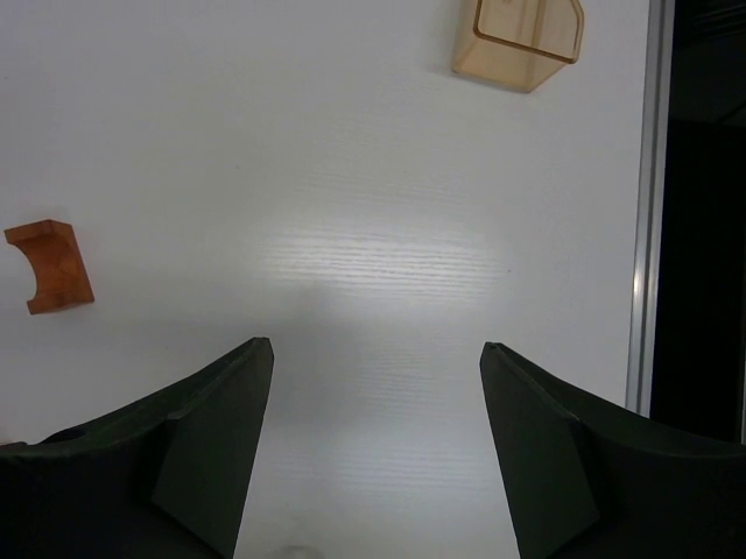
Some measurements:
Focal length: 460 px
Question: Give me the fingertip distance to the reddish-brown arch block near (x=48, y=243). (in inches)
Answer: 11.3

